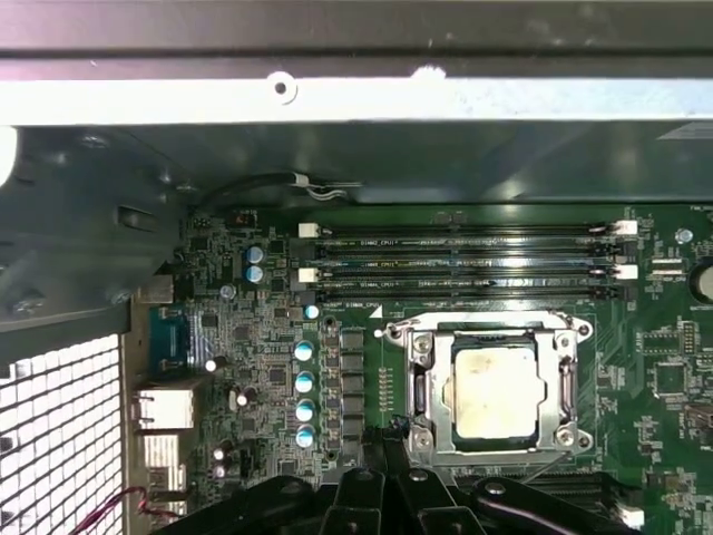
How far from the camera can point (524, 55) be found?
70 millimetres

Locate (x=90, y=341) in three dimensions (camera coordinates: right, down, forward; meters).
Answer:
(-0.097, 0.025, 0.161)

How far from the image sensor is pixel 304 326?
0.721ft

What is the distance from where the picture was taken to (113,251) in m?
0.130

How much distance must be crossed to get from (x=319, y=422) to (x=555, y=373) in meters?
0.119

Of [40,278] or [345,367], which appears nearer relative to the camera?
[40,278]

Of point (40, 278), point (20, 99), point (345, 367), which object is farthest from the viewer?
point (345, 367)

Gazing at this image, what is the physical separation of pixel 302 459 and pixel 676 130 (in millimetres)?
201

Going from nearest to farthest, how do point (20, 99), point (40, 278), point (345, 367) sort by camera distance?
point (20, 99) → point (40, 278) → point (345, 367)

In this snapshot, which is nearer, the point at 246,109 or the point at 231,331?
the point at 246,109

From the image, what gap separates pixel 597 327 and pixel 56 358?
0.769ft

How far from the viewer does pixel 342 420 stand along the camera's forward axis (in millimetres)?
214

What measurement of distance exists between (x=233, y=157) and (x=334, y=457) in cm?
15.4

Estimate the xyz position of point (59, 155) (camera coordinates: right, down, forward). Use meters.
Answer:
(-0.066, -0.026, 0.097)

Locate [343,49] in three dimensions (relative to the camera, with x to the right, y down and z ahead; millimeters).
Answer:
(-2, -35, 68)

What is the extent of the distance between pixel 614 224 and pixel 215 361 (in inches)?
7.85

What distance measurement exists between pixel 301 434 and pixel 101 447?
0.084 meters

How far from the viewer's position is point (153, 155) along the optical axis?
0.127 metres

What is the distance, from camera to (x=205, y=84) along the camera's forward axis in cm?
6.8

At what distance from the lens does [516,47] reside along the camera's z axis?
68 mm

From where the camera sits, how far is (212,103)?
69 mm

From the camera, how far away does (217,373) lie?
21.9cm
